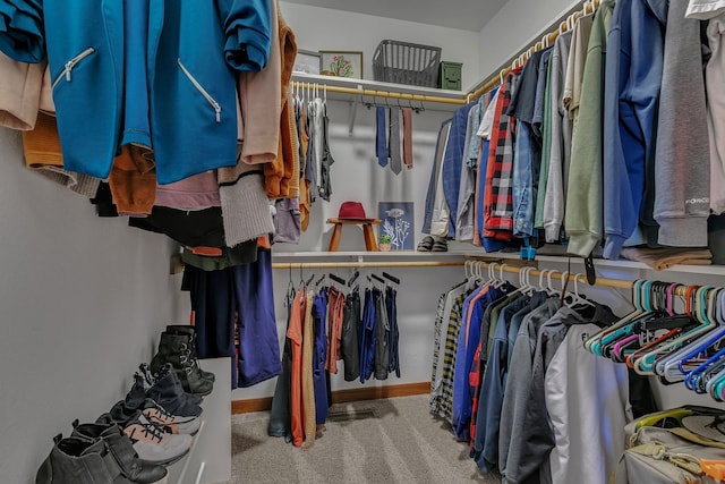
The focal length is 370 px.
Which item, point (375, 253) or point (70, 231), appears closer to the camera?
point (70, 231)

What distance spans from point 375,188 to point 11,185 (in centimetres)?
224

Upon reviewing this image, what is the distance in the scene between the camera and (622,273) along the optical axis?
170 cm

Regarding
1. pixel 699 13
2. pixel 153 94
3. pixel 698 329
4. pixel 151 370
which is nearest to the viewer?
pixel 153 94

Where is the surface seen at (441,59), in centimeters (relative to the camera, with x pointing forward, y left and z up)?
(295, -63, 147)

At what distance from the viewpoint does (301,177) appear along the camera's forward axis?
2.01m

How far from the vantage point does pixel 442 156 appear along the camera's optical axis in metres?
2.42

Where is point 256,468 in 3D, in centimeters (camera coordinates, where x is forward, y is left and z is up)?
(189, 55, -117)

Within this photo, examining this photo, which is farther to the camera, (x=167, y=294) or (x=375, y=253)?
(x=375, y=253)

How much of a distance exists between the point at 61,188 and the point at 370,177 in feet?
6.84

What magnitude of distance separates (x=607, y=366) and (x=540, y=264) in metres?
0.82

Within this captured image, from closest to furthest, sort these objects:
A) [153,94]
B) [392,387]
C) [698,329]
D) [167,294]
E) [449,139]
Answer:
[153,94]
[698,329]
[167,294]
[449,139]
[392,387]

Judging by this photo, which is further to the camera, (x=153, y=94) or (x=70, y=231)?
(x=70, y=231)

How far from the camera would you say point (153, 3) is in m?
0.65

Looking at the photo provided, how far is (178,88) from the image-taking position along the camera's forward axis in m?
0.68

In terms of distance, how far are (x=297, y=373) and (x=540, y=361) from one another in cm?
131

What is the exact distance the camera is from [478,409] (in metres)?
1.85

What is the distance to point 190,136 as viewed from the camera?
0.67m

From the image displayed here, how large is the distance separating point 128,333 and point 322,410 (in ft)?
4.38

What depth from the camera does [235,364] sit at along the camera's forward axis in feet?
6.11

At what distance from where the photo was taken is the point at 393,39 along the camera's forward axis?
2861 mm

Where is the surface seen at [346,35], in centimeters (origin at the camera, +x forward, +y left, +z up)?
(276, 12, 155)

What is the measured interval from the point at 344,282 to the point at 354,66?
5.06 ft
